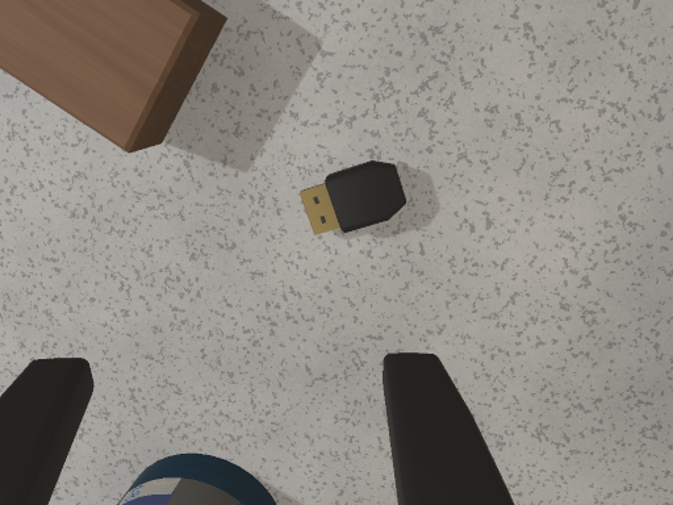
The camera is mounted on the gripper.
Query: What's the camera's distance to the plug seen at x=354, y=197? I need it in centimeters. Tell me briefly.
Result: Relative to the camera, the plug seen at x=354, y=197 sits at a depth of 19.4 cm.
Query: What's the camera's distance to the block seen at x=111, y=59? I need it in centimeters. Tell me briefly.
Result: Relative to the camera, the block seen at x=111, y=59 sits at a depth of 17.9 cm.
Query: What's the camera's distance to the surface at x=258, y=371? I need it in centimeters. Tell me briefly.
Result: Relative to the camera, the surface at x=258, y=371 sits at a depth of 22.7 cm.
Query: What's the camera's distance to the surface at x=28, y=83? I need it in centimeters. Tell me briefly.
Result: Relative to the camera, the surface at x=28, y=83 sits at a depth of 18.5 cm.
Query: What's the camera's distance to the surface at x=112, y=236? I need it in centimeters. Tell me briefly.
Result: Relative to the camera, the surface at x=112, y=236 sits at a depth of 22.2 cm.
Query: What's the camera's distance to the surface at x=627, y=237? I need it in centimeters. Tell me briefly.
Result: Relative to the camera, the surface at x=627, y=237 sits at a depth of 19.4 cm.
